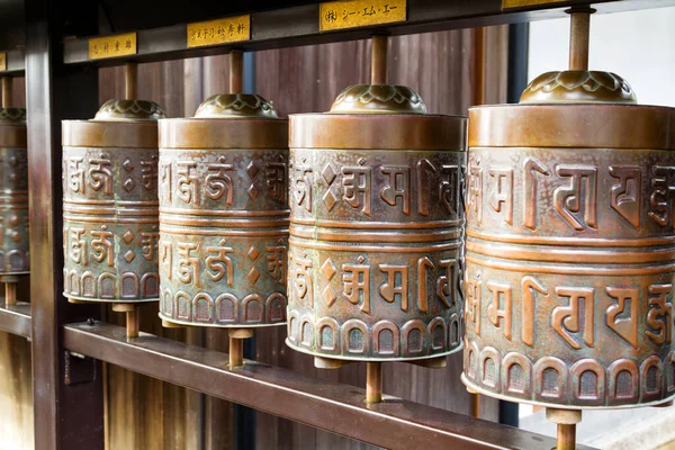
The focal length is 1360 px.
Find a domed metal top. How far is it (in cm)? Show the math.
Position in the image: (578, 88)
Endpoints: (525, 88), (631, 89)
Size in the image = √((631 − 525)² + (89 − 88)²) = 106 px
Physical size ≈ 12.0 cm
Depth = focal length × physical size / size in the image = 1360 × 12.0 / 106 = 154.0 cm
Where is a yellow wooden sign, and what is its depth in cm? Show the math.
Position in the image: (219, 32)
Endpoints: (188, 36), (250, 26)
Size in the image = √((250 − 188)² + (36 − 26)²) = 63 px
Physical size ≈ 9.2 cm
Depth = focal length × physical size / size in the image = 1360 × 9.2 / 63 = 198.6 cm
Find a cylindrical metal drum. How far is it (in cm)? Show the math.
Position in the image: (377, 228)
Endpoints: (372, 359), (379, 84)
Size in the image = √((379 − 372)² + (359 − 84)²) = 275 px
Physical size ≈ 34.6 cm
Depth = focal length × physical size / size in the image = 1360 × 34.6 / 275 = 171.1 cm
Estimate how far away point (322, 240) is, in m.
1.724
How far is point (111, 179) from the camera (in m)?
2.113
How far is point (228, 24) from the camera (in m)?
1.977
